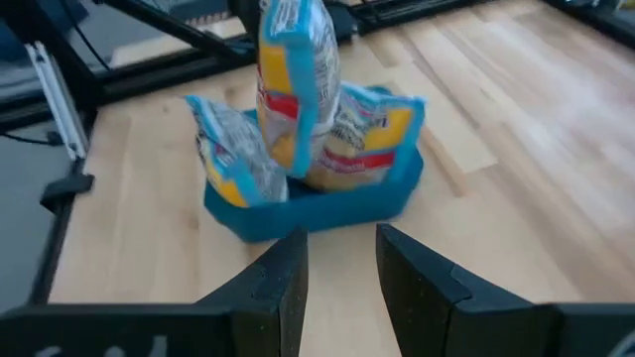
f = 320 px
### How far is the spot at pixel column 531, row 106 from me, looking through this camera? Report lengths in cm.
Approximately 37.8 cm.

### How far is the spot at pixel column 268, row 21 from me, looking through this camera? Report lengths in cm.
Approximately 17.0 cm.

### How far is the spot at pixel column 161, row 270 from me, looking through this camera? Report lengths in cm.
Approximately 30.8 cm.

### How far is the spot at pixel column 394, row 180 from me, looking through this camera? Report lengths in cm.
Approximately 28.0 cm.

### How far is the spot at pixel column 230, row 261 from me, looking through this camera? Report lengths in cm.
Approximately 30.4 cm.

### How far is the spot at pixel column 380, row 109 from me, looking through this camera? Report lengths in cm.
Approximately 27.7 cm.

### If I'm looking through this camera, how far away is the spot at pixel column 485, row 33? Report lengths in cm.
Approximately 48.4 cm.

